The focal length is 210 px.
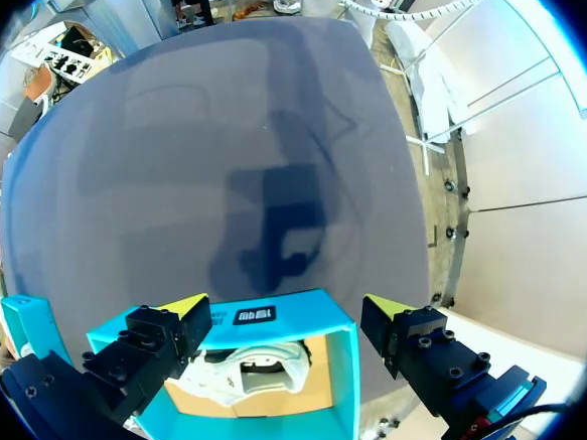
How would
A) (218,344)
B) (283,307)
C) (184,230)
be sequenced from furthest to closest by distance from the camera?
1. (184,230)
2. (283,307)
3. (218,344)

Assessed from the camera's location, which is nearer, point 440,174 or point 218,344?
point 218,344

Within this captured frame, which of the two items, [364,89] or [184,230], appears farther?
[364,89]

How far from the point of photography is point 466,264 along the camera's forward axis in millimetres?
1151

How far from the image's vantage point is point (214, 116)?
33.7 cm

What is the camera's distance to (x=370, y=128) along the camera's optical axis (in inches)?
14.53

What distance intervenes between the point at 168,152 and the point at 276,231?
243 mm

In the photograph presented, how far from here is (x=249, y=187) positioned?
338 mm

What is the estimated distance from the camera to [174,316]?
6.9 centimetres

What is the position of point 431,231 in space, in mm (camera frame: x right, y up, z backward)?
(936, -77, -1227)

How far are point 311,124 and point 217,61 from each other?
0.26 meters

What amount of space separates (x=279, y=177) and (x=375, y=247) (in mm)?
205

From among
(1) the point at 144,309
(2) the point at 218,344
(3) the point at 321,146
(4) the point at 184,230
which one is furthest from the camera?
(3) the point at 321,146

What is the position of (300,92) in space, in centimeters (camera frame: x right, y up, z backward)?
(1.5, 24.6, -35.7)

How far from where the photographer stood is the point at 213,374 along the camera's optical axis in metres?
0.22

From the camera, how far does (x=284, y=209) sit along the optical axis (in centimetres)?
34.2

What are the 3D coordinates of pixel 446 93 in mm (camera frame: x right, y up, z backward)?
(1147, 932, -1060)

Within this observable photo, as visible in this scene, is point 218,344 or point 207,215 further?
point 207,215

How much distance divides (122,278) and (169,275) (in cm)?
11.8

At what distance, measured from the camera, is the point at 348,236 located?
352 millimetres

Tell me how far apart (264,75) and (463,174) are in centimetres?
172.1

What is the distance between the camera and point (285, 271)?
1.108 ft

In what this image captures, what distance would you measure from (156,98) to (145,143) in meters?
0.11
